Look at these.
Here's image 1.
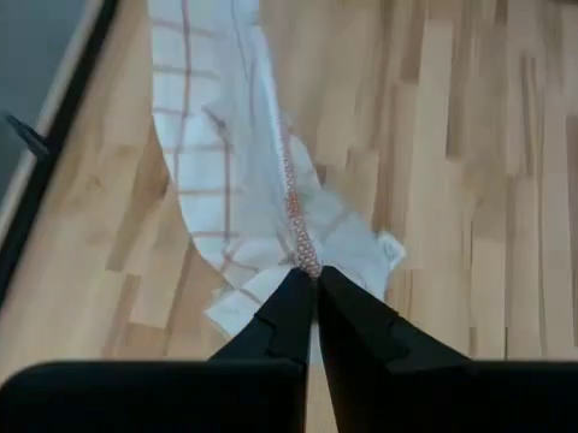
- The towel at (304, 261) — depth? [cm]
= 10.9
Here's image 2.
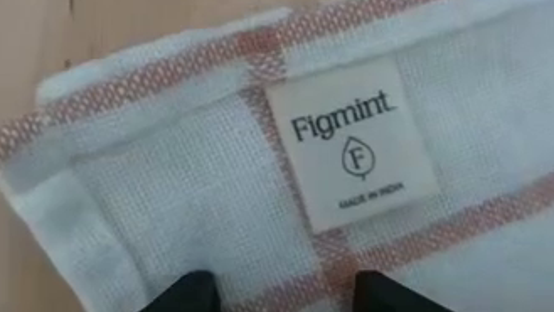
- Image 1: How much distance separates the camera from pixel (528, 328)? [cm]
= 48.1
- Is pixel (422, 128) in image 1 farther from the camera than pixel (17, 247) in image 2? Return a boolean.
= True
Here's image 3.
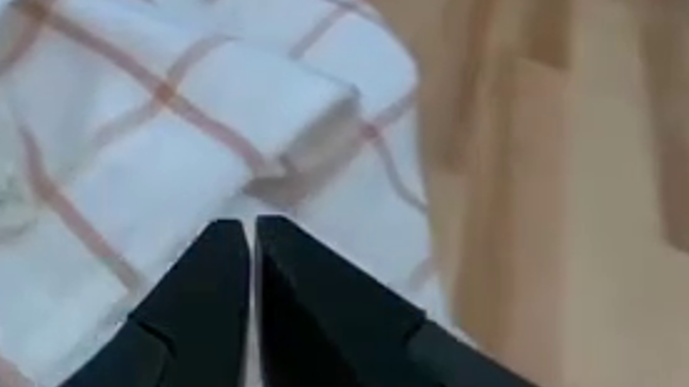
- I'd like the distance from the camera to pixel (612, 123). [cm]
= 46.4
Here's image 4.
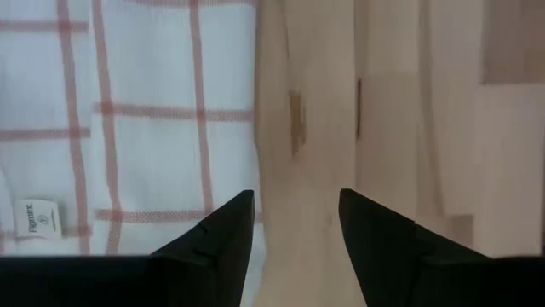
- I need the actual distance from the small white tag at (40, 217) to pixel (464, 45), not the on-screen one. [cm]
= 30.9
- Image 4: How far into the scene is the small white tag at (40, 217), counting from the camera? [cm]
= 18.2
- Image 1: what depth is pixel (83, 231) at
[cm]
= 47.1
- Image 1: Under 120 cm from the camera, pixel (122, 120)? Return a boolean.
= True
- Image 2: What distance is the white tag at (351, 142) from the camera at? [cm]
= 11.2
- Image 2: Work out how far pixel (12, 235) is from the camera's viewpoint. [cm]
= 9.2
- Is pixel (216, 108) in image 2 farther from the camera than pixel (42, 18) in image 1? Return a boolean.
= False
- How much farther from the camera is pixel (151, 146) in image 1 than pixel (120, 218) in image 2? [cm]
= 41.2
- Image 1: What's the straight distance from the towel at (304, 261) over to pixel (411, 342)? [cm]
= 4.7
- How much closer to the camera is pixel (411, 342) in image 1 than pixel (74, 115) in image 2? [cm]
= 3.1
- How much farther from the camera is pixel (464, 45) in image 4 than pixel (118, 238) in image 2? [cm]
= 8.7
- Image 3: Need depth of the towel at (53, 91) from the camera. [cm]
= 31.9
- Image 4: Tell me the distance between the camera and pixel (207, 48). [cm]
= 17.7
